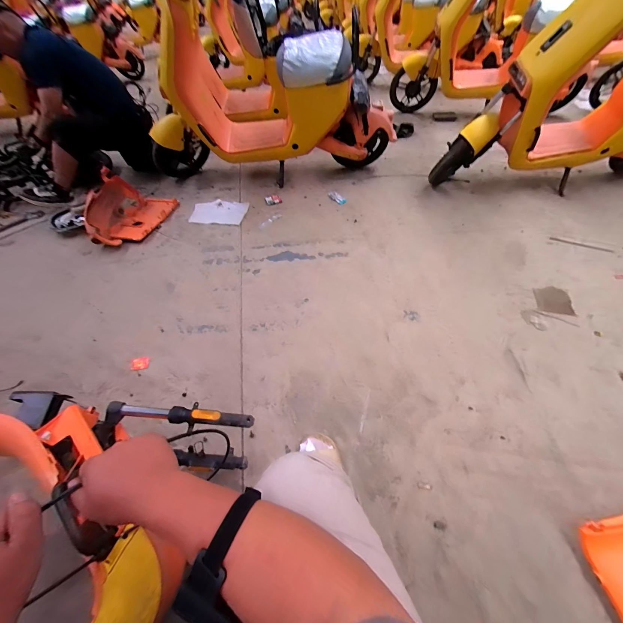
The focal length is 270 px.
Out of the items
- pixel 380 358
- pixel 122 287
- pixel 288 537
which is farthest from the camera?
pixel 122 287

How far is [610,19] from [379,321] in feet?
4.843

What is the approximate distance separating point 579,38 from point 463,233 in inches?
33.07

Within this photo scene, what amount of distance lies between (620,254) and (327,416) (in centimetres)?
173.1

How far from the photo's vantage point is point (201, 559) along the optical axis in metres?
0.268

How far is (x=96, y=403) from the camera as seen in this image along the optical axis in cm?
93.3

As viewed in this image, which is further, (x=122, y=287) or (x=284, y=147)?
(x=284, y=147)

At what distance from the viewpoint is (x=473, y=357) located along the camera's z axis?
103.7cm

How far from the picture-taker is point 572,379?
0.984 m

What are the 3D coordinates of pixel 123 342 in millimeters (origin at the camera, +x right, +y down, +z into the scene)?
(-730, 118, 1065)

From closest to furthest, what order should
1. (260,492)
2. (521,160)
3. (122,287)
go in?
(260,492) < (122,287) < (521,160)

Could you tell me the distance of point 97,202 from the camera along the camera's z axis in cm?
135.4

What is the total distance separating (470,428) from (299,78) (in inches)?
67.88

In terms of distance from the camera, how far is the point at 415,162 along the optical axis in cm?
208.6

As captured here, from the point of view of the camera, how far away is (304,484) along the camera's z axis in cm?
35.1

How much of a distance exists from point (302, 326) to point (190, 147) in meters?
1.446

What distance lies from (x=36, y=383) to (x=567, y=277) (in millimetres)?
2218

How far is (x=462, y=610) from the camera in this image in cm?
64.6

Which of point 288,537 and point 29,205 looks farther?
point 29,205

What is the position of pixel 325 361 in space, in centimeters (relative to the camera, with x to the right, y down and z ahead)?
(5.5, 19.1, 104.7)

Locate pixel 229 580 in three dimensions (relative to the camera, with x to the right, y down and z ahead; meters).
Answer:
(-0.075, 0.247, 0.252)

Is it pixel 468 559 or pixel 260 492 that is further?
pixel 468 559

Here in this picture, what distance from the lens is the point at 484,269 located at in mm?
1305
